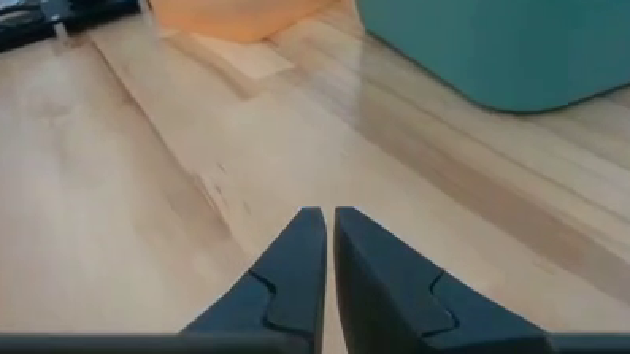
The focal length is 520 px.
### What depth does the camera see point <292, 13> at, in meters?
0.532 m

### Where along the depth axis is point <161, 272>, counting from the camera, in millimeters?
266 mm

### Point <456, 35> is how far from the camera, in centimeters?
32.5 cm

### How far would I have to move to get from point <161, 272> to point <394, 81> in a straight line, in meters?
0.231 m

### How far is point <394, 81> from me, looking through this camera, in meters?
0.401 m

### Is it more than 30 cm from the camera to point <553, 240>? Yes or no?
No

